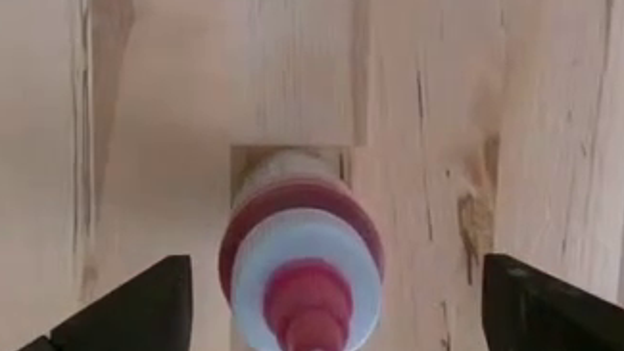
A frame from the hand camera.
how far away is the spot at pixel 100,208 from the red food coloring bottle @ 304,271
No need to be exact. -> about 115 mm
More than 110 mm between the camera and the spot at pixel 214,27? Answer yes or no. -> yes
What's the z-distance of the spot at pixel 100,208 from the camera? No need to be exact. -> about 197 mm
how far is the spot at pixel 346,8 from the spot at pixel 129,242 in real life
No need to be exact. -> about 102 mm
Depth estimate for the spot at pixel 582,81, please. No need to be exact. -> about 202 mm
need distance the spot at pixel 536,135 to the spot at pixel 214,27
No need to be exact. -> about 108 mm
